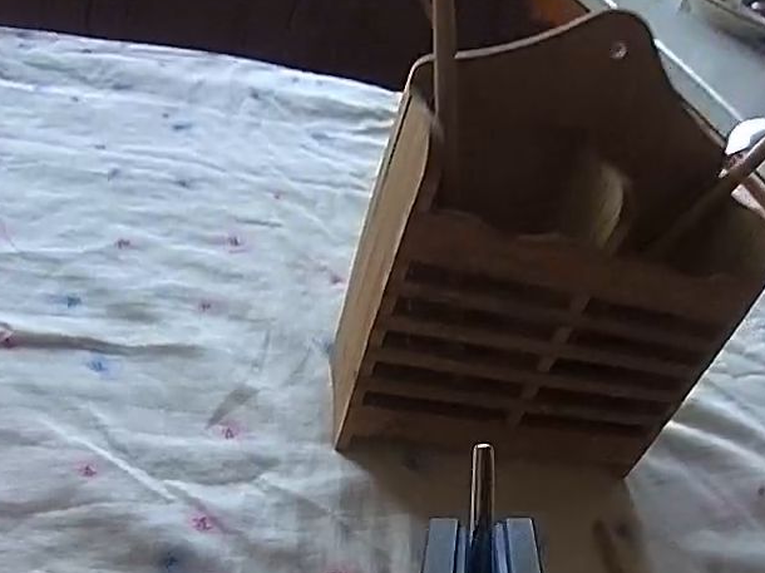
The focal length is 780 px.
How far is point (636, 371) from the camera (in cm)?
30.4
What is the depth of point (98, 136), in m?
0.407
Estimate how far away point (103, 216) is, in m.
0.356
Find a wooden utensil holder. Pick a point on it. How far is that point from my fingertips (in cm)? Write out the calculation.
Where the fingertips would meet: pixel (479, 542), depth ≈ 13.1 cm
Wooden utensil holder: pixel (485, 327), depth ≈ 27.4 cm
Ahead = object depth - fingertip depth = 27.4 - 13.1 = 14.3 cm
Right of the fingertips ≈ 0.2 cm
Down from the fingertips ≈ -3.9 cm
Total distance = sqrt(ahead^2 + right^2 + down^2) = sqrt(14.3^2 + 0.2^2 + (-3.9)^2) = 14.8 cm
